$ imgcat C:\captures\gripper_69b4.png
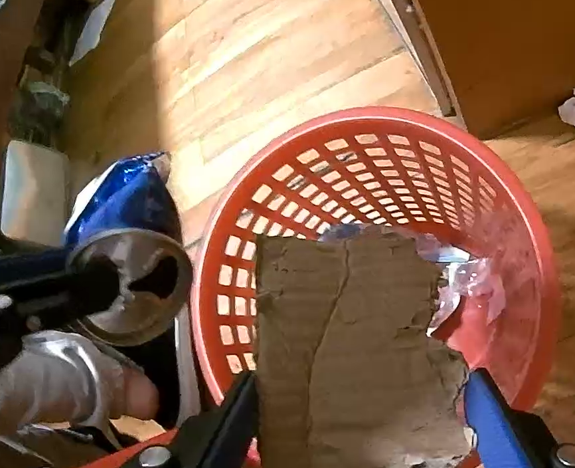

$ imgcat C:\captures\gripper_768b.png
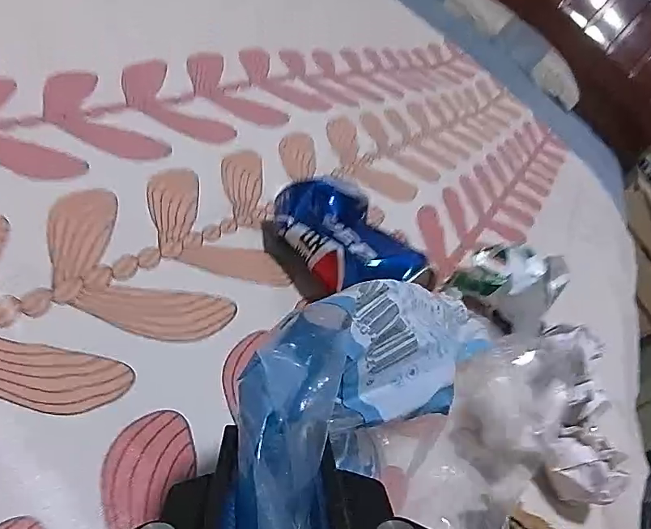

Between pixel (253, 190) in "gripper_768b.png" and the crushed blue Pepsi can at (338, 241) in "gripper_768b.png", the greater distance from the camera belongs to pixel (253, 190) in "gripper_768b.png".
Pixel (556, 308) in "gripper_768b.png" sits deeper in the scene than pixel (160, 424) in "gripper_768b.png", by 303 mm.
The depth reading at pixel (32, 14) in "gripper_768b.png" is 319 mm.
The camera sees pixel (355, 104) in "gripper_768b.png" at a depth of 504 mm.
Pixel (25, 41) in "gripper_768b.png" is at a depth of 290 mm.
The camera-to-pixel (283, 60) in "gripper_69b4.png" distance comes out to 645 mm.
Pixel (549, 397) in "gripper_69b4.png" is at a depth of 350 mm.
